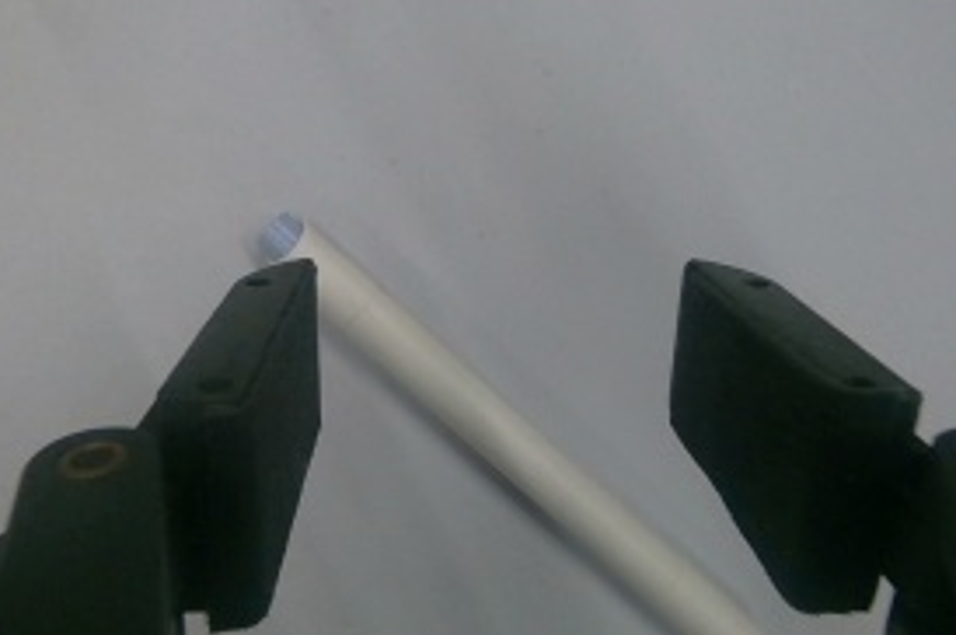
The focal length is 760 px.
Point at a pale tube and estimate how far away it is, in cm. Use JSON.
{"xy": [664, 580], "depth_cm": 16.7}
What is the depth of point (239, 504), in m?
0.07
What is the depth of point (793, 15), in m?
0.21
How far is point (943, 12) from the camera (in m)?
0.22
